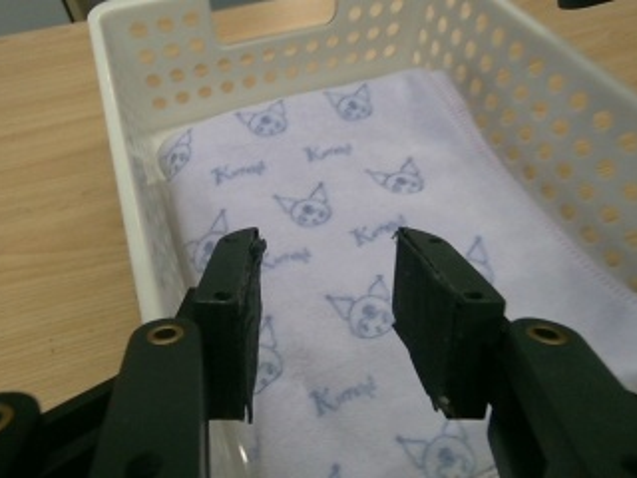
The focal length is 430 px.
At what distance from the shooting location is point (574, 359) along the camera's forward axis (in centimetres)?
6.7

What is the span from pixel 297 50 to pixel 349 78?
4.8 centimetres

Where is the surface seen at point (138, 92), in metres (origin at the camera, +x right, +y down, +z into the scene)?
(-0.109, -0.089, 0.253)

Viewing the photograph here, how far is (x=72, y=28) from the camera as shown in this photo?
35.7 cm

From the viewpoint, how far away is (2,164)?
0.855ft

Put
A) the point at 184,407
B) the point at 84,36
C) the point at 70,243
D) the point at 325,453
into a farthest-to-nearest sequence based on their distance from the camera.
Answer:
the point at 84,36 > the point at 70,243 > the point at 325,453 > the point at 184,407

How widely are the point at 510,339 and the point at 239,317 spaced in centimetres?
4.5

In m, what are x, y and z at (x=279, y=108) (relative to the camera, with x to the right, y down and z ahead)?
(-0.023, -0.075, 0.249)

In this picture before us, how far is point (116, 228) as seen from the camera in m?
0.24

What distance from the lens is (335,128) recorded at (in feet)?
0.81

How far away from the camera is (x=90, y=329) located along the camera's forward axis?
0.660ft

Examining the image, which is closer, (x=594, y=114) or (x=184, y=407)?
(x=184, y=407)

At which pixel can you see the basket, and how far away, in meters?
(124, 170), 0.152 meters

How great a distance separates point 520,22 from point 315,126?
0.376 feet

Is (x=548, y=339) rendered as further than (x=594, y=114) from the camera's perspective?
No

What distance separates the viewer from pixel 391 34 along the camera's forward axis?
301 millimetres

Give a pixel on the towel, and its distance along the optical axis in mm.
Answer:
[339, 180], 228 mm

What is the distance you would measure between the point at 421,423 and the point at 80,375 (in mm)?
149

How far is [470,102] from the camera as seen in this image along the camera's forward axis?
0.27 meters
